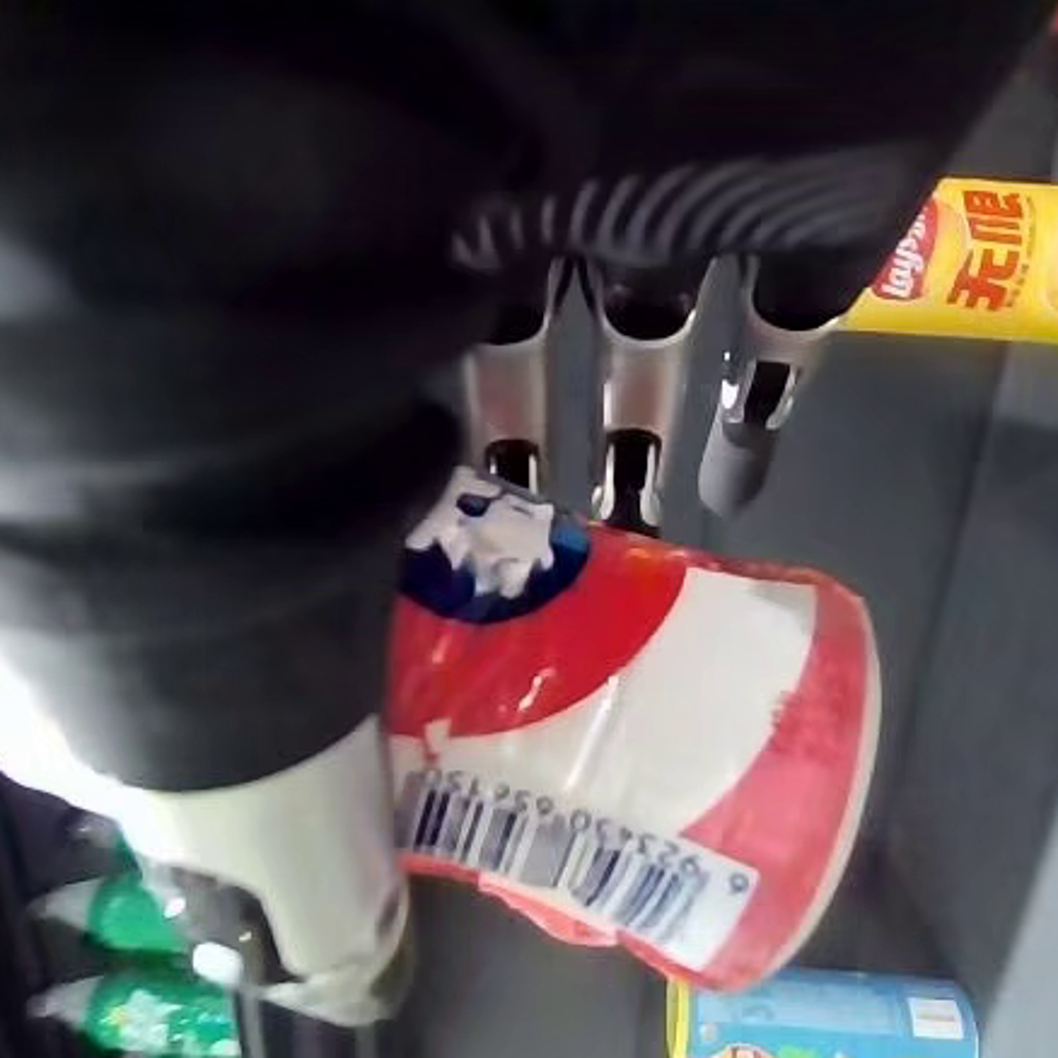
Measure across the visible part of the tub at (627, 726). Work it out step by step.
Physical size ~ 5.4 cm
Edges: (583, 943), (665, 543)
Size in pixels = sqrt((665 - 583)**2 + (943 - 543)**2) = 408 px
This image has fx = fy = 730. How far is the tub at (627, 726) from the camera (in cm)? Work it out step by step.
Depth = focal length * physical size / size in pixels = 730 * 5.4 / 408 = 9.7 cm
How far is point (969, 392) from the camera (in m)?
0.503
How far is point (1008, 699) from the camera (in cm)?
45.6
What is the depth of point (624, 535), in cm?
10.2
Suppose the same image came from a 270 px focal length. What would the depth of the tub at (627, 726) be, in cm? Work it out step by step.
Depth = focal length * physical size / size in pixels = 270 * 5.4 / 408 = 3.6 cm
